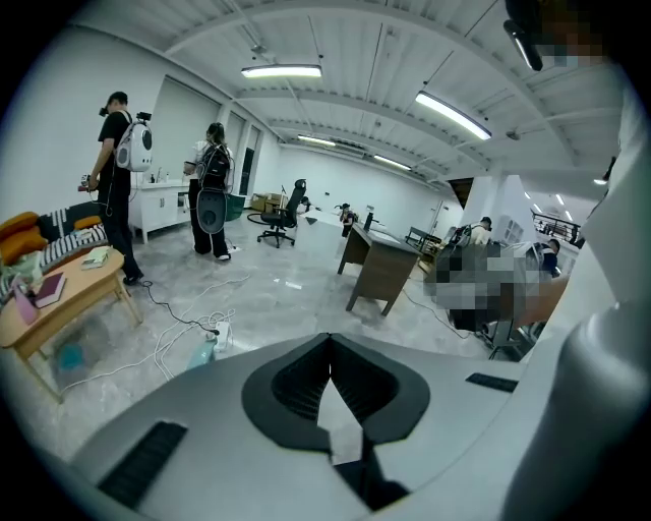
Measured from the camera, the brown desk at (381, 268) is 1.23 m away.
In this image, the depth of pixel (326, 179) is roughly 4.75 m.
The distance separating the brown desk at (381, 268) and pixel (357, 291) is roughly 0.30 m.
